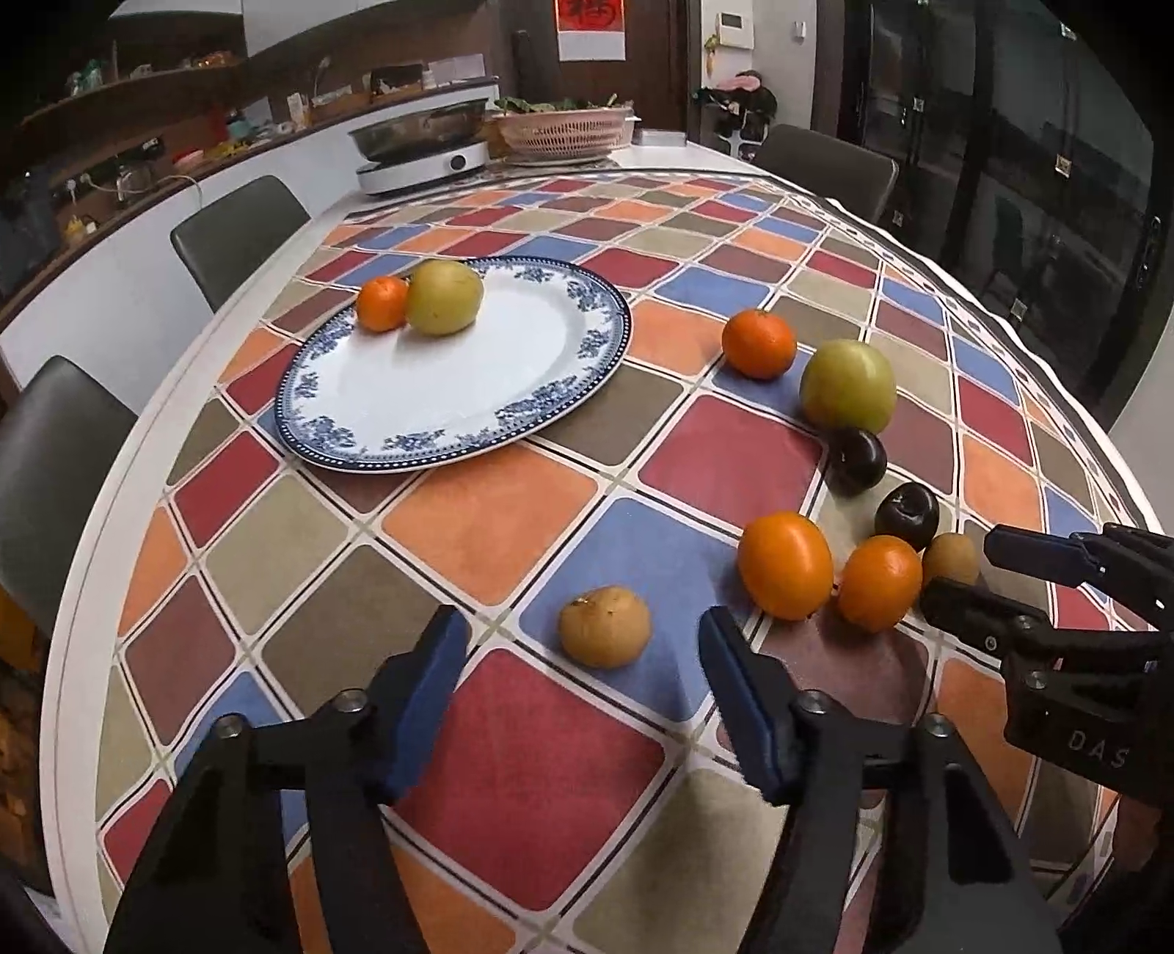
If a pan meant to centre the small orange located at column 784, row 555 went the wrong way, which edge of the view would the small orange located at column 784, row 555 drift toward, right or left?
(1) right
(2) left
1
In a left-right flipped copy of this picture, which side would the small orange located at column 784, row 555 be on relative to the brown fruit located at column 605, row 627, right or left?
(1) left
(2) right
1
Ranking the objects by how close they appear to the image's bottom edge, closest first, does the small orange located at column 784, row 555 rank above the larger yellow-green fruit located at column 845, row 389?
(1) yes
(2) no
1
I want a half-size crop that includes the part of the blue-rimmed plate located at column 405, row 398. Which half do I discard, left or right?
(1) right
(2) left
1
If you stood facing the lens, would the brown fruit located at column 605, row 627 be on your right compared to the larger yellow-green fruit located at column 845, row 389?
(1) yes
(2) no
1
